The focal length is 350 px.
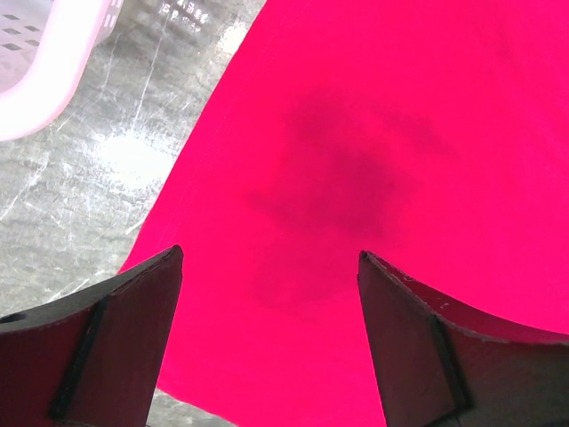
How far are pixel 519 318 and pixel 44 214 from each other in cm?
36.7

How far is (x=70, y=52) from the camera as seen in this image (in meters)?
0.11

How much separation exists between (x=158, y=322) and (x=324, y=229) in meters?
0.15

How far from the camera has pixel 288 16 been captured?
198 millimetres

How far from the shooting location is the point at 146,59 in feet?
0.66

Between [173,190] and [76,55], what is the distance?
0.423ft

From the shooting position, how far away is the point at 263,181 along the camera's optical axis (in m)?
0.23

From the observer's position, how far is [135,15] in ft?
0.64

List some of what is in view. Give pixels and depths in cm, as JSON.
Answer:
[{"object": "basket", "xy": [52, 61], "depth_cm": 10.6}]

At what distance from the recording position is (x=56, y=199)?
22.9cm

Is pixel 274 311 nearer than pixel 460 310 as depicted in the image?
No

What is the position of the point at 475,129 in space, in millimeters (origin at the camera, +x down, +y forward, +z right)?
(-56, 226, 126)

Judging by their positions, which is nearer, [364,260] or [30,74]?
[30,74]

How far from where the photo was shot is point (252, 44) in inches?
7.97

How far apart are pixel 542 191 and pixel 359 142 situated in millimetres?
138

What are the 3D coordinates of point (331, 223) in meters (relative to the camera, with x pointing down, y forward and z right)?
(0.006, 0.244, 0.033)

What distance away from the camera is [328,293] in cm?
26.3

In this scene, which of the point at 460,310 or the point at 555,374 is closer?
the point at 555,374
